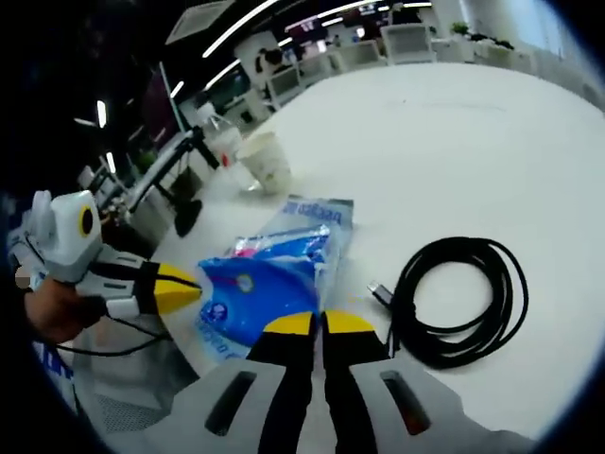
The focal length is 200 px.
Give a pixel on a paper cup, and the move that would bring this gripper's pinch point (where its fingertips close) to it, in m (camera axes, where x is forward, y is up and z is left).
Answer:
(267, 163), offset (0.140, 0.137, 0.074)

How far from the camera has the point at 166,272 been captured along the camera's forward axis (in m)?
0.153

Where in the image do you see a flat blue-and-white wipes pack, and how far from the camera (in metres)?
(321, 213), 0.212 metres

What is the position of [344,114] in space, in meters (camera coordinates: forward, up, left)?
(0.426, 0.254, -0.077)

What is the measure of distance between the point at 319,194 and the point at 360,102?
348 mm

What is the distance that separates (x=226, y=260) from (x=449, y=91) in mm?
583

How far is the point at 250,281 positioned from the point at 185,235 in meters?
0.306

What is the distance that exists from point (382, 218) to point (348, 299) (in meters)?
0.092

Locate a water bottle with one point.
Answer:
[222, 142]

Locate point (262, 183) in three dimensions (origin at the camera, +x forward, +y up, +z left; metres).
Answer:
(0.299, 0.060, 0.077)

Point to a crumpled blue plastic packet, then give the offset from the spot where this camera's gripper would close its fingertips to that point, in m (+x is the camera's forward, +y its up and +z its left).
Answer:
(269, 285), offset (0.028, 0.004, 0.046)

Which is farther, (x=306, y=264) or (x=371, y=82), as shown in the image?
(x=371, y=82)

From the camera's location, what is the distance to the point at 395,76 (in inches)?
21.06

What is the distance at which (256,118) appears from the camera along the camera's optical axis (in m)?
3.629

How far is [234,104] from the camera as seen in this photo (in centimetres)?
345.7

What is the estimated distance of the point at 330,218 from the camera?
20.6 centimetres

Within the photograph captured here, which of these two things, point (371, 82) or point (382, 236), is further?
point (371, 82)

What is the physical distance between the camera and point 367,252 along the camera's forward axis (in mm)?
185

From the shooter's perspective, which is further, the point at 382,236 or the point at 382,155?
the point at 382,155

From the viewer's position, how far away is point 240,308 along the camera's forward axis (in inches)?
6.39

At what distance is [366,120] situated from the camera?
36.3 centimetres

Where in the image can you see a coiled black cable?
(463, 302)
